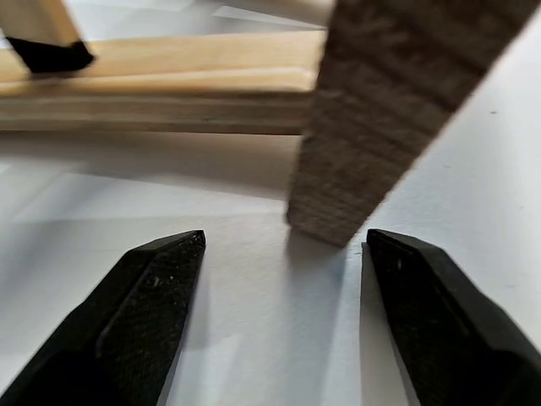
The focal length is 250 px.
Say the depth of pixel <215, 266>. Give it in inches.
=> In this image, the depth of pixel <215, 266> is roughly 3.9 in.
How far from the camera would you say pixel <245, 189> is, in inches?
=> The estimated depth of pixel <245, 189> from the camera is 4.6 in.
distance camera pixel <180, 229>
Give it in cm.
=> The depth of pixel <180, 229> is 10.7 cm.
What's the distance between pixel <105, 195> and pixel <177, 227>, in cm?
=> From pixel <105, 195> to pixel <177, 227> it is 4.0 cm.
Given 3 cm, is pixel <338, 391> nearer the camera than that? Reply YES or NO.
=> NO.
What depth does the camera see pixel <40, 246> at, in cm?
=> Pixel <40, 246> has a depth from the camera of 10.5 cm.
